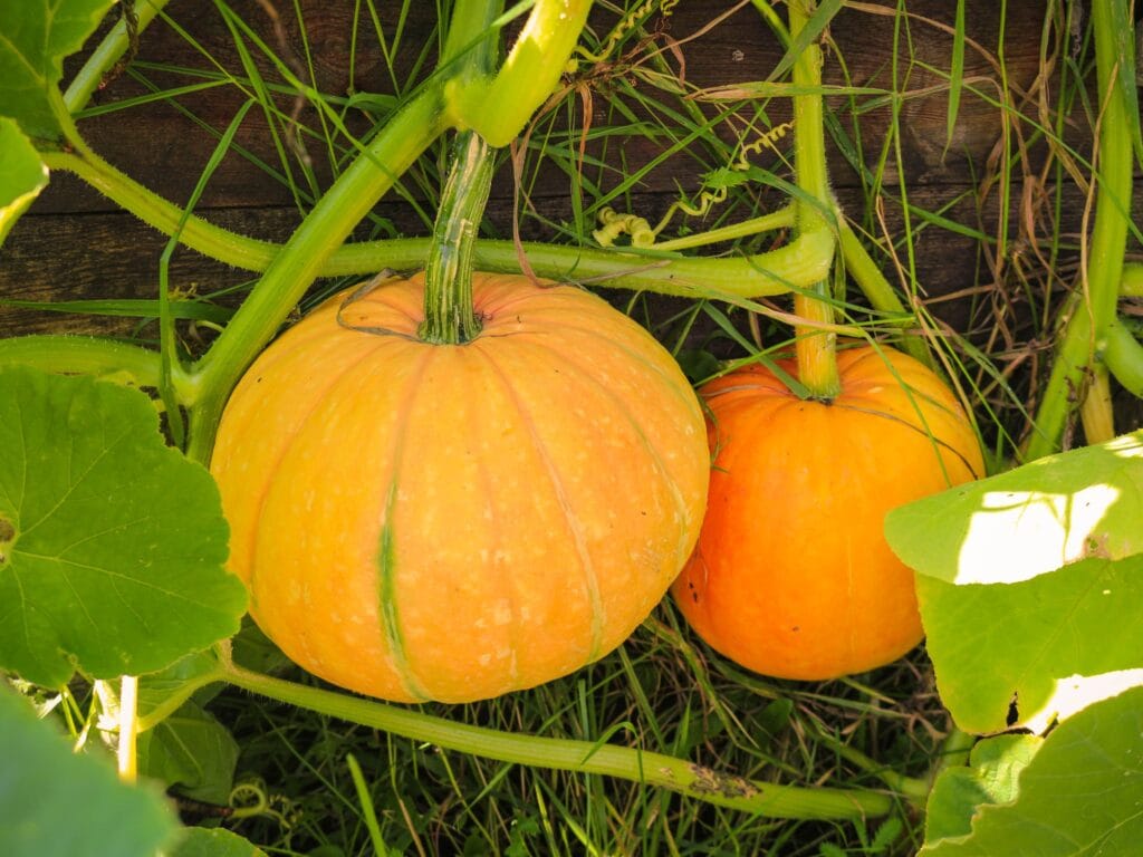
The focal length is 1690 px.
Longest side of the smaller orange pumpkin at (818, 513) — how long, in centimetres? Roughly 20.0 cm
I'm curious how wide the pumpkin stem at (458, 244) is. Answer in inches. Roughly 0.8 in
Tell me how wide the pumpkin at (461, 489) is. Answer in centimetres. Roughly 24.1 cm
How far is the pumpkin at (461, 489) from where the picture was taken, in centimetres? Roughly 82.2 cm
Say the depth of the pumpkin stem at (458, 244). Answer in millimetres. Roughly 868 mm
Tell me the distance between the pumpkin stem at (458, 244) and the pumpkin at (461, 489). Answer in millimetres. Roughly 133 mm
